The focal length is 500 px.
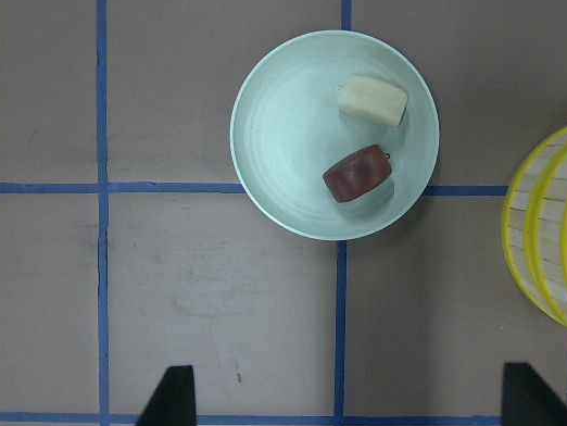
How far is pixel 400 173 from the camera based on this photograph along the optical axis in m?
0.494

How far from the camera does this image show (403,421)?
521mm

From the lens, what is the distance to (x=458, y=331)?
0.511 m

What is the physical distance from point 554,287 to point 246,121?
1.020ft

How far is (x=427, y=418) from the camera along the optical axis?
1.704 ft

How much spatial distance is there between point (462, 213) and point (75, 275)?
395mm

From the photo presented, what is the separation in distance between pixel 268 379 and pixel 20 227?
29.3 centimetres

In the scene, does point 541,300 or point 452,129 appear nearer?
point 541,300

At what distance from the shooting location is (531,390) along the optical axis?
12.7 cm

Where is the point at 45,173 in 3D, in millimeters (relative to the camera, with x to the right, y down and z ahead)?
(-237, -40, 511)

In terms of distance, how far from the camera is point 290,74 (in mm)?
489

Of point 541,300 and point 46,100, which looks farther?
point 46,100

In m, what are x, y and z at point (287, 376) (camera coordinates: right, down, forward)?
(0.004, 0.167, 0.520)

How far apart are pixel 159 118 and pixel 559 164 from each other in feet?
1.222

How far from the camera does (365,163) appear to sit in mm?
461

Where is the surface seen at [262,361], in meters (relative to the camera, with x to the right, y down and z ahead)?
(-0.021, 0.151, 0.520)

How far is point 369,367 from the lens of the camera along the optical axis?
0.517 meters

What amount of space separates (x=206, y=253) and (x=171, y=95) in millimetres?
162

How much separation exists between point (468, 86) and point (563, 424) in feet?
1.427

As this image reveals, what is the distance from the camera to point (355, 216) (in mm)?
495
